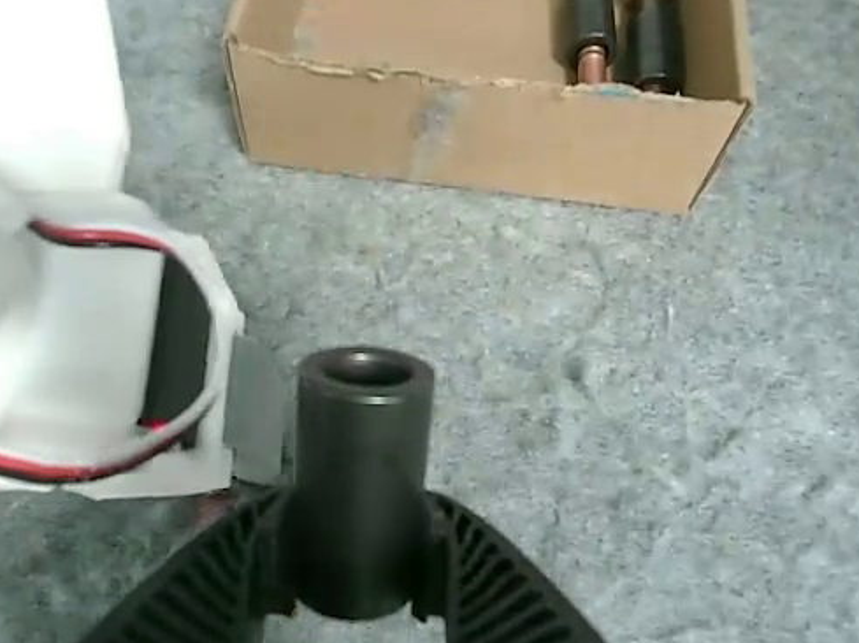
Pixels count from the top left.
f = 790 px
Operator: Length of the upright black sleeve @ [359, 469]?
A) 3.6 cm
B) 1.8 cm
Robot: A
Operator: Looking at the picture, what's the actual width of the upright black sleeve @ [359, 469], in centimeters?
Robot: 1.7 cm
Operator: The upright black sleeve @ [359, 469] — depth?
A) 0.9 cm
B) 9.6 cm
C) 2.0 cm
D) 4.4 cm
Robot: B
